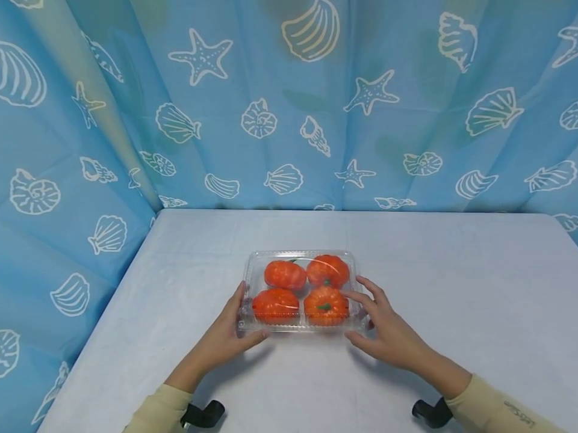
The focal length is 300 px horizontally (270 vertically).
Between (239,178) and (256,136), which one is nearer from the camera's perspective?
(256,136)

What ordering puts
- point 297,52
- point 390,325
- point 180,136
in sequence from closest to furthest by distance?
point 390,325 → point 297,52 → point 180,136

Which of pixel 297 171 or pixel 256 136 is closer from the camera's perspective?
pixel 256 136

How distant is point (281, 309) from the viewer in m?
0.520

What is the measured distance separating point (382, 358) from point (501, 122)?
52.0 cm

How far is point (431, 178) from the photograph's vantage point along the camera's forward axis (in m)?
0.676

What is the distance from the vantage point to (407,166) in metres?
0.647

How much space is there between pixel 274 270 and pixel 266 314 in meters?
0.091

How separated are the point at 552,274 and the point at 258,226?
2.071 ft

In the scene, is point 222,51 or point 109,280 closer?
point 222,51

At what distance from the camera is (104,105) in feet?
2.059

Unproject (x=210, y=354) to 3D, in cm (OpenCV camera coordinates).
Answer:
(-11.7, 23.0, 44.6)

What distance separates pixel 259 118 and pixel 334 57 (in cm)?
18.8

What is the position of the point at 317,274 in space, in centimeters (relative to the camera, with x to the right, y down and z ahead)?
(5.3, 11.9, 55.8)

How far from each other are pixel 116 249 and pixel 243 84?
1.571ft

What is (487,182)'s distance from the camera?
0.689 meters

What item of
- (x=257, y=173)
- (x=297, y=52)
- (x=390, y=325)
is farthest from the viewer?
(x=257, y=173)

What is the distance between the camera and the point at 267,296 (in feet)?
1.792

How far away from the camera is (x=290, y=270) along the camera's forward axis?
559 mm

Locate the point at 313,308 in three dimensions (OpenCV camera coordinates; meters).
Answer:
(0.044, 0.183, 0.535)

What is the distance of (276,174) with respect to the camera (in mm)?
709

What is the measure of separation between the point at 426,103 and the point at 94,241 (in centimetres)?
71.6

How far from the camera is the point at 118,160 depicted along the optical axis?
26.70 inches
